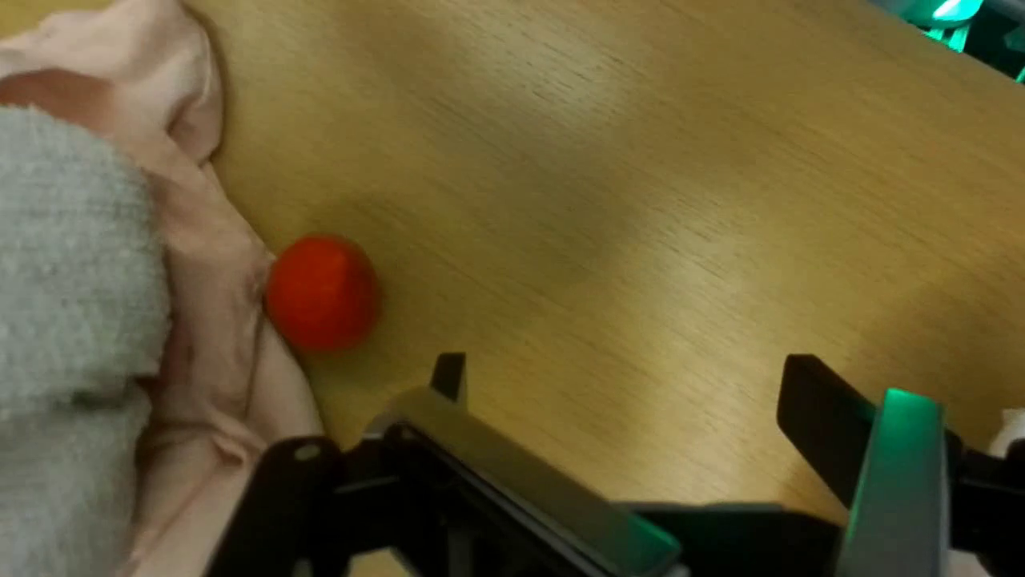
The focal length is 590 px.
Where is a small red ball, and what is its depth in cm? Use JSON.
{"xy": [322, 283], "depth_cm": 22.9}
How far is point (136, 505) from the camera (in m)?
0.208
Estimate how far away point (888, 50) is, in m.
0.272
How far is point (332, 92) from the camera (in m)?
0.273
